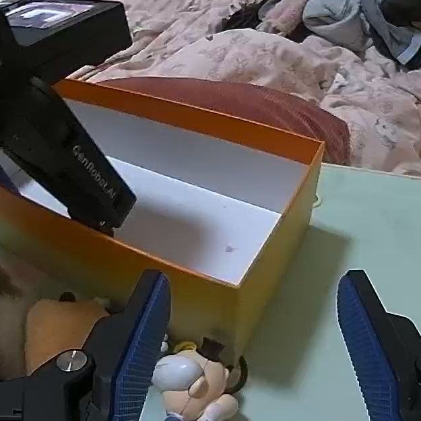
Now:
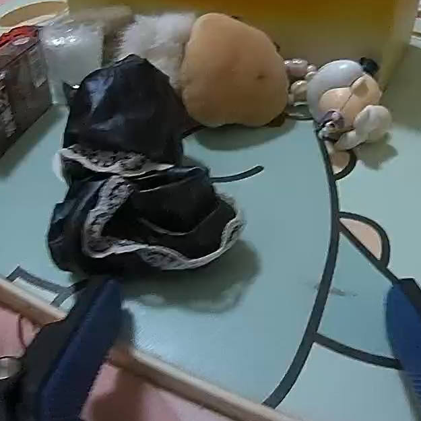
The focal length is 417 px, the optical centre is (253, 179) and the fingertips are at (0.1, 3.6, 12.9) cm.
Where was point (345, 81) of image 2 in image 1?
[183, 384]
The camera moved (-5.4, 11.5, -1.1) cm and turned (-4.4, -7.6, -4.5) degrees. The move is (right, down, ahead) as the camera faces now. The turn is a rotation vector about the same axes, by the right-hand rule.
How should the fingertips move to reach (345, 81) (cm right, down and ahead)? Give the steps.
Same point in image 1: (183, 384)
Lens distortion: large, but it has little effect on this depth
Corrected for the turn = (183, 384) rotated by (4.4, 7.6, 4.5) degrees = (226, 339)
Parallax in y = 339 - 81 = 258 px
Pixels from centre = 339 - 179 = 160 px
Depth = (focal length · move down - pixels from centre · move ahead) / parallax = (417 · 11.5 - 160 · (-1.1)) / 258 = (4795.5 - (-176)) / 258 = 4971.5 / 258 = 19.3 cm
Right of the camera ≈ 4.5 cm
Down from the camera ≈ -4.7 cm
Offset = (right, down, depth) - fingertips = (4.5, -4.7, 19.3) - (0.1, 3.6, 12.9) = (4.4, -8.3, 6.4) cm
Would closing now pinch that exact spot? no
